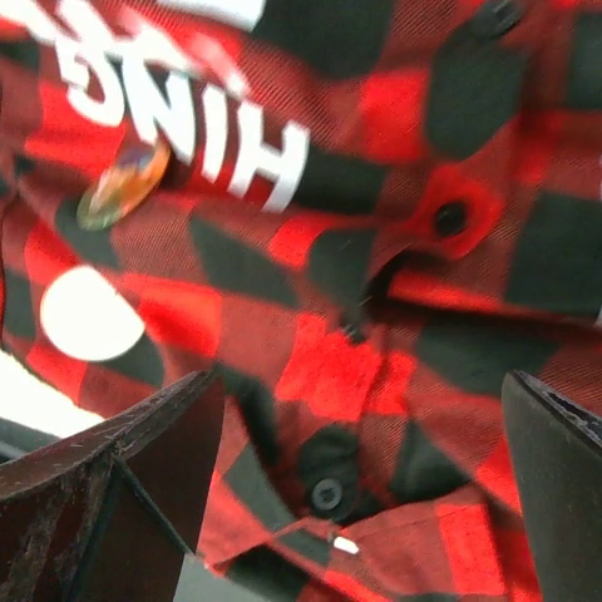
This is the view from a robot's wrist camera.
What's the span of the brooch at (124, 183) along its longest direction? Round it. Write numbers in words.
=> Five centimetres.
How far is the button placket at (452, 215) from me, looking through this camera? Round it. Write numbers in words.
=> Seventeen centimetres.
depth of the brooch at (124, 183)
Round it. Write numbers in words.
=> Twenty-one centimetres.
